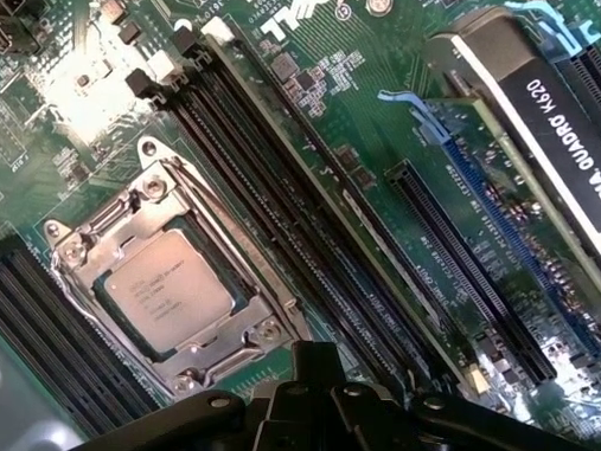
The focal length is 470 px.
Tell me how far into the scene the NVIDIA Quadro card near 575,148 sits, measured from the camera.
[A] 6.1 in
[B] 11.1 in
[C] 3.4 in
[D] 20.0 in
[C]
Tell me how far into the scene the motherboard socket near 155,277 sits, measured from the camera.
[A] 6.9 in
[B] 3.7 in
[A]
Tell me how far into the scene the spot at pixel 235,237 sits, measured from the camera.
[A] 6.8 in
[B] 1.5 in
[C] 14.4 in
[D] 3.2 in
[A]
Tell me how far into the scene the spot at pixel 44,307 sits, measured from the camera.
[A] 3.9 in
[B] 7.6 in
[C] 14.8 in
[B]
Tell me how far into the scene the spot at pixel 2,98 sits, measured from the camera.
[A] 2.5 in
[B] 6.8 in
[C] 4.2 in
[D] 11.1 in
[B]
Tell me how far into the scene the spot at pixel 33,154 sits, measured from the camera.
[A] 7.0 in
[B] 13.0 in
[A]
